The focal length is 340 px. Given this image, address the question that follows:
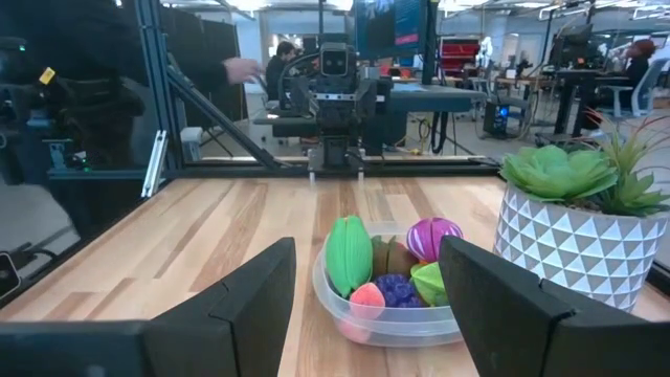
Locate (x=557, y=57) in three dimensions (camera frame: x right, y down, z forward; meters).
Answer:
(2.973, -1.794, 4.513)

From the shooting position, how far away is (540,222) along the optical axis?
30.4cm

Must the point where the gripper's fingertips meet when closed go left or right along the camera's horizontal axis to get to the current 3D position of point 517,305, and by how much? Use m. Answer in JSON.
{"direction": "right", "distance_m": 0.025}

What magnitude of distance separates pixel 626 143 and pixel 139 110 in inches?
36.02

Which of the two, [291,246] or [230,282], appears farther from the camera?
[291,246]

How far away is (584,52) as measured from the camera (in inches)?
172.89

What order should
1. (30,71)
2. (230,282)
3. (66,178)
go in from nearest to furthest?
(230,282) < (30,71) < (66,178)

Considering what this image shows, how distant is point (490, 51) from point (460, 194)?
5217 millimetres

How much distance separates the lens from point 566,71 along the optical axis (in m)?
4.348

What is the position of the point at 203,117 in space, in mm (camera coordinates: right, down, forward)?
(-326, -180, 834)

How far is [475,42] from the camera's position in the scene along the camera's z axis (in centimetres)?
503.3

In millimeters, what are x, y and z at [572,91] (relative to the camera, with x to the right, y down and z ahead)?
(3076, -1291, 4380)

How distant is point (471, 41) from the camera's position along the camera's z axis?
503.3 cm

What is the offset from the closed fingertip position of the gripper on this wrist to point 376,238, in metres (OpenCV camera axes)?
(0.037, 0.038, 0.295)

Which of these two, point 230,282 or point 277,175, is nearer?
point 230,282

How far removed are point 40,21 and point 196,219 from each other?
53.4cm

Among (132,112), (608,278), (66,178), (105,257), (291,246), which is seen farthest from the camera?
(132,112)

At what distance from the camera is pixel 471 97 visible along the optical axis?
1177mm

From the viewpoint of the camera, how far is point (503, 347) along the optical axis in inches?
2.85

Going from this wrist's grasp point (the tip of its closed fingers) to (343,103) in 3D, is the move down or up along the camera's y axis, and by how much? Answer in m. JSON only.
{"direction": "up", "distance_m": 0.167}

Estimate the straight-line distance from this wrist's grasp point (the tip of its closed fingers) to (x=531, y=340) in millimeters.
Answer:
54

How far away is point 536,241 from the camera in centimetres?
30.9

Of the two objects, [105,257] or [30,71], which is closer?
[105,257]

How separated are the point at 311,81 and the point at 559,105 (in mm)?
5107

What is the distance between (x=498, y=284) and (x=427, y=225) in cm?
27.8

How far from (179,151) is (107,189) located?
191mm

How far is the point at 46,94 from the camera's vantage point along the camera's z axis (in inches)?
26.40
